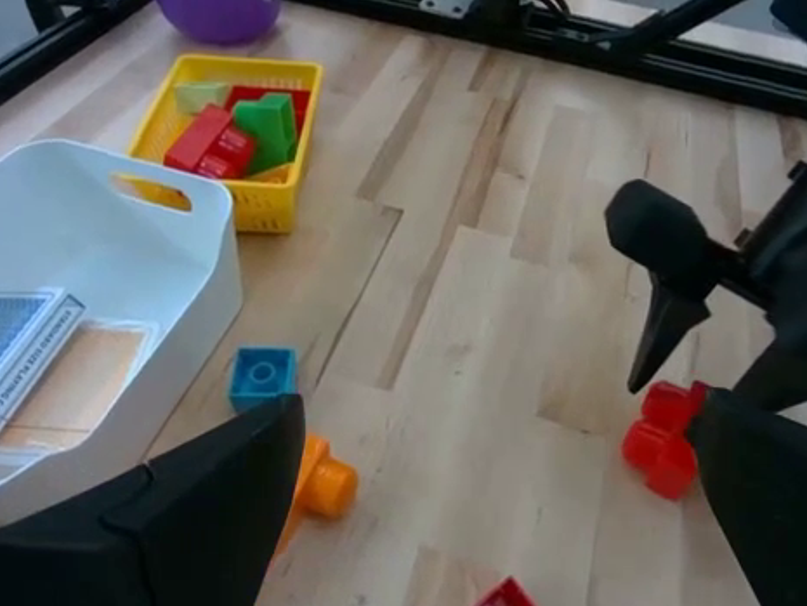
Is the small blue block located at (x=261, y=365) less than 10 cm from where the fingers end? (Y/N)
N
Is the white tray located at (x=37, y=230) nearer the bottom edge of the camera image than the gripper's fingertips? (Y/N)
N
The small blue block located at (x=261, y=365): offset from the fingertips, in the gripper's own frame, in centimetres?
left by 11.5 cm / down by 7.9 cm / forward by 19.2 cm
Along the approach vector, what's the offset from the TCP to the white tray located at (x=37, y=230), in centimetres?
about 24.5 cm
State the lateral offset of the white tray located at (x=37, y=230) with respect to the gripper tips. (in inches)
left by 10.4 in
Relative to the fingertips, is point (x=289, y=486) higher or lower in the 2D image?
lower
